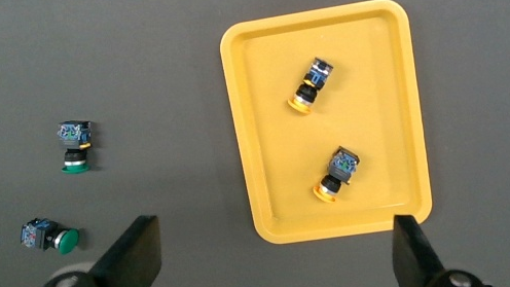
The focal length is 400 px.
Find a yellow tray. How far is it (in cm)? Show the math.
Position in the image: (366, 108)
Endpoints: (310, 12), (347, 235)
Apparent size = √((347 − 310)² + (235 − 12)²) = 226 px
Actual size ≈ 33.2 cm
Distance = focal length × actual size ÷ apparent size = 400 × 33.2 ÷ 226 = 58.8 cm
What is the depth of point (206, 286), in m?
0.656
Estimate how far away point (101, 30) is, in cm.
60.6
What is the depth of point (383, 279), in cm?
63.1
